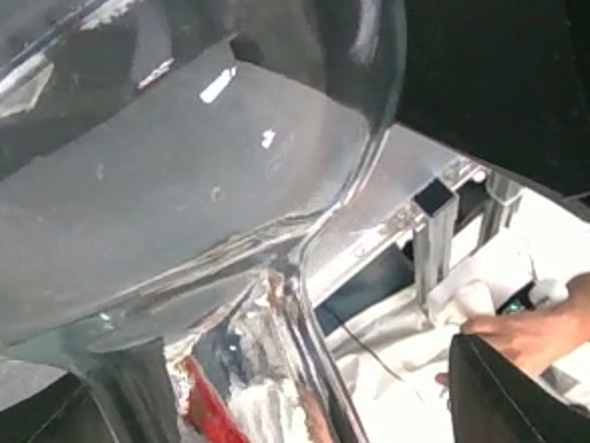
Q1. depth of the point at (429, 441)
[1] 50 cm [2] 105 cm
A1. 2

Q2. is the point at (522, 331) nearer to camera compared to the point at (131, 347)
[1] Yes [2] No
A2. 2

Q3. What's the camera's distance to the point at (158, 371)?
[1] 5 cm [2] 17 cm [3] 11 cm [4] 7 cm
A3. 3

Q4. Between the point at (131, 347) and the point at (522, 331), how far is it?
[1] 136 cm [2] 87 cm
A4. 2

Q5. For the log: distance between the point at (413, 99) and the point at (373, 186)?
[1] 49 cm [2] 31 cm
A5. 1

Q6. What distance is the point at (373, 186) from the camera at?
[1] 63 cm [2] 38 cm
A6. 1

